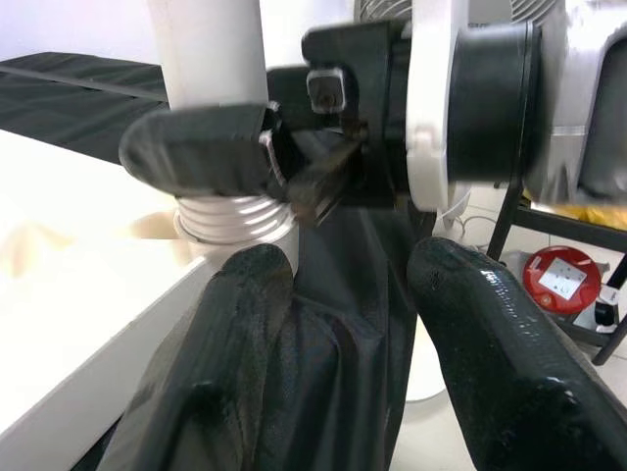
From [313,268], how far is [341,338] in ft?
0.149

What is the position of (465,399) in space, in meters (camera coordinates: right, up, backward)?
(0.026, -0.028, -0.070)

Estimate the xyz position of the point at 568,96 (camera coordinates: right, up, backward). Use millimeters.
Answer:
(56, 31, -88)

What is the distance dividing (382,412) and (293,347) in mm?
43

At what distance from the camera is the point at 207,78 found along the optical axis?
0.125 metres

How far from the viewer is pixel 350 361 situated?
16.3 centimetres

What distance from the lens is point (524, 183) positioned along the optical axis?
0.363 feet

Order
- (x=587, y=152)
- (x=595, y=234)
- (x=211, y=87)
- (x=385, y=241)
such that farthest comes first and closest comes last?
(x=595, y=234) > (x=385, y=241) > (x=211, y=87) > (x=587, y=152)

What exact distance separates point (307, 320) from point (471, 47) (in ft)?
0.401

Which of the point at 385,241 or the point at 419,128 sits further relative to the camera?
the point at 385,241

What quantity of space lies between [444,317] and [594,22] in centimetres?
6.8

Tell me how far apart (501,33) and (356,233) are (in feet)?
0.461

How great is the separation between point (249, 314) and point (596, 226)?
96.8 cm

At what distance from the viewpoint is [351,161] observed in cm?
11.3

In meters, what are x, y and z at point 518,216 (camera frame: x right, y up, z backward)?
(0.461, 0.049, -0.904)

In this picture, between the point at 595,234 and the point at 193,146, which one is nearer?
the point at 193,146

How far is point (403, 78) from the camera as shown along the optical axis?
0.339 feet

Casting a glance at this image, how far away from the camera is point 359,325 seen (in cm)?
17.7

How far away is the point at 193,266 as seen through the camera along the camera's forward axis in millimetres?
156

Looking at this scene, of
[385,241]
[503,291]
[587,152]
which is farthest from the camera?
[385,241]

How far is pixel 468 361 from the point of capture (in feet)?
0.226

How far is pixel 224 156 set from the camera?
11.0 centimetres

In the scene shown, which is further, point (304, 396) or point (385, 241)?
point (385, 241)
